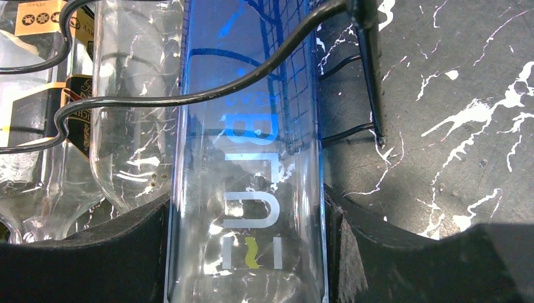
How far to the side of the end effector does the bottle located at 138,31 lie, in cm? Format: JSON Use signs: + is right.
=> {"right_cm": -7.8}
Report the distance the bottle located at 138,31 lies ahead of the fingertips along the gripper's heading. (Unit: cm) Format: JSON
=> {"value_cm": 9.9}
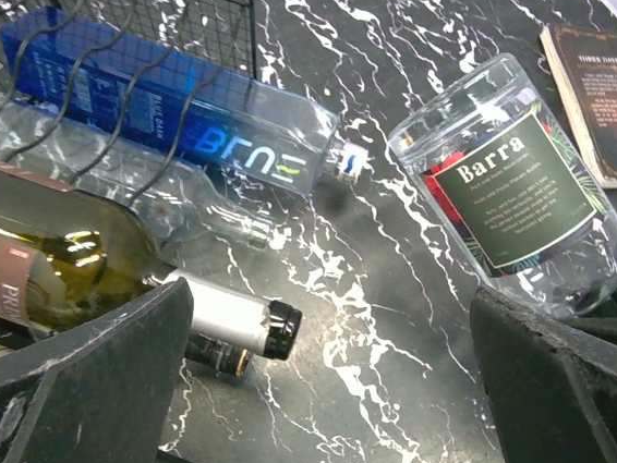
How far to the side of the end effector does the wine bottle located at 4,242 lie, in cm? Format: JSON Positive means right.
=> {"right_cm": -14.6}
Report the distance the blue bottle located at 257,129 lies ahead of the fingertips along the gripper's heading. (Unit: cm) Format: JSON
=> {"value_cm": 22.5}
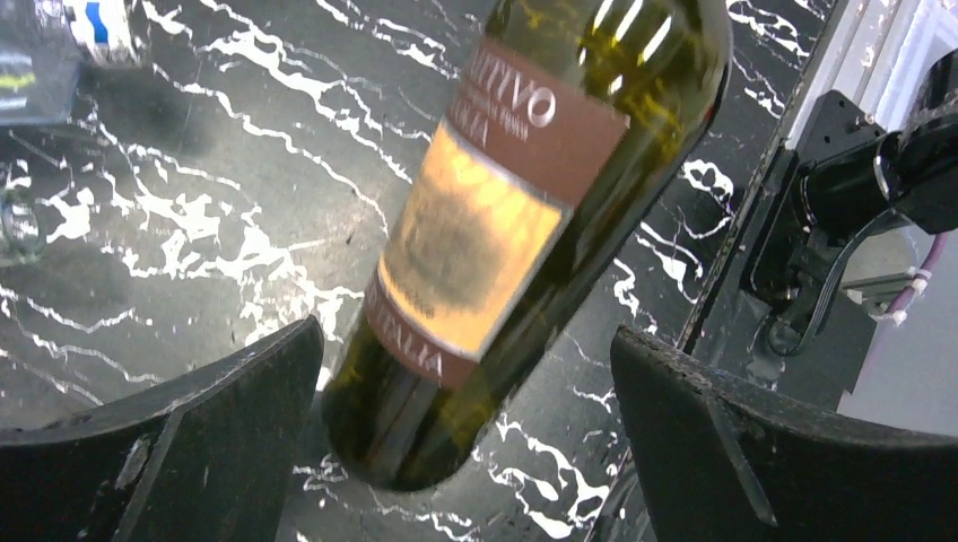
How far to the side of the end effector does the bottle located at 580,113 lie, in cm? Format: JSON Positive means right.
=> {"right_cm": 3.0}
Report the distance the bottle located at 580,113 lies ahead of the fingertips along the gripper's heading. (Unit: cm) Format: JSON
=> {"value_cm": 2.9}
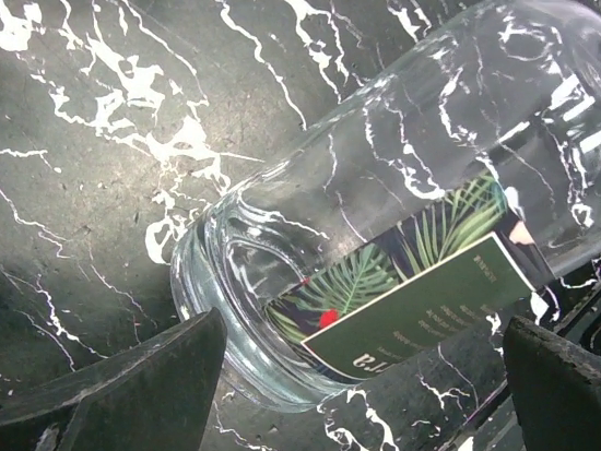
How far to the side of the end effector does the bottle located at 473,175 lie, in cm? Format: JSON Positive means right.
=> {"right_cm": 3.1}
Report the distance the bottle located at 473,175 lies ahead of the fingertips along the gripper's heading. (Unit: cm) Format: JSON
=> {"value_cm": 2.0}
